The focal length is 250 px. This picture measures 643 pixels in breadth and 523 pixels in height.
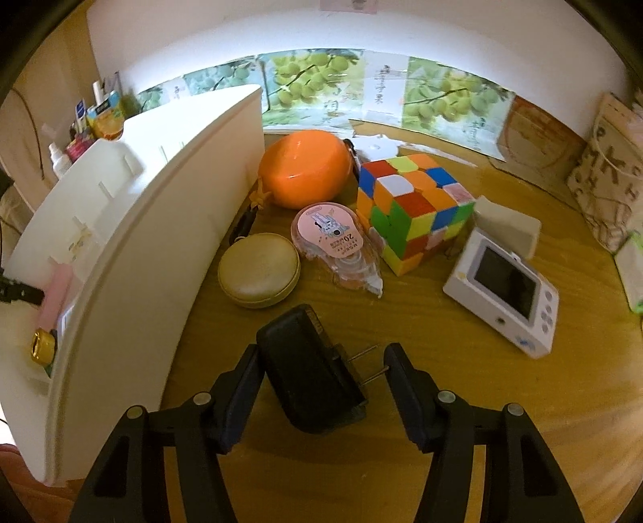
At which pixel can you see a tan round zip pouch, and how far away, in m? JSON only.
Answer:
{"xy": [259, 276], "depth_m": 0.151}

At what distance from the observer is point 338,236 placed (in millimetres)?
163

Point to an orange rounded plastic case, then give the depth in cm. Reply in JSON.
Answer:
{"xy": [306, 173], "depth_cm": 16.4}

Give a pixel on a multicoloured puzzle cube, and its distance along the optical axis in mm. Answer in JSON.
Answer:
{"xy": [414, 209], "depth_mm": 123}

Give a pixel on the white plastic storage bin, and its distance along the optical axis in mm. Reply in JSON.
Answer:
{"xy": [133, 250], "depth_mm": 90}

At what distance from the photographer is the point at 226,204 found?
0.173m

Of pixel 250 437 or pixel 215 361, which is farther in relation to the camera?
pixel 215 361

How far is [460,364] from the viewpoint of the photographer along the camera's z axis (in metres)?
0.135

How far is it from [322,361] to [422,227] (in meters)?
0.091

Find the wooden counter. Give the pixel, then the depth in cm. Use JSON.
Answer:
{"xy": [402, 322], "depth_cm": 15.1}

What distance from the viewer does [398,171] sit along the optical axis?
0.462 feet

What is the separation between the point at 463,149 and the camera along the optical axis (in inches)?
10.47

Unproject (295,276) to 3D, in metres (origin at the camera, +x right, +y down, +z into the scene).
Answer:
(-0.019, -0.005, 0.154)

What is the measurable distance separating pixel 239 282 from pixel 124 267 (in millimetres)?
74

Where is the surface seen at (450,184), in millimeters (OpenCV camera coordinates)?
(80, -64, 135)

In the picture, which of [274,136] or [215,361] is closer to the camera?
[215,361]

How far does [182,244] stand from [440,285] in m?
0.173

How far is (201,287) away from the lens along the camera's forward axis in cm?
16.6

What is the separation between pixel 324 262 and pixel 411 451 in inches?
5.08

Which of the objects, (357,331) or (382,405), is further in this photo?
(357,331)

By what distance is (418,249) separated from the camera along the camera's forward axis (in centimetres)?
14.8

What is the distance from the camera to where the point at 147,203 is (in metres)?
0.092

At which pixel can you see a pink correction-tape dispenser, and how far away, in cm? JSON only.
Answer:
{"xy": [334, 246], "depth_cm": 15.9}
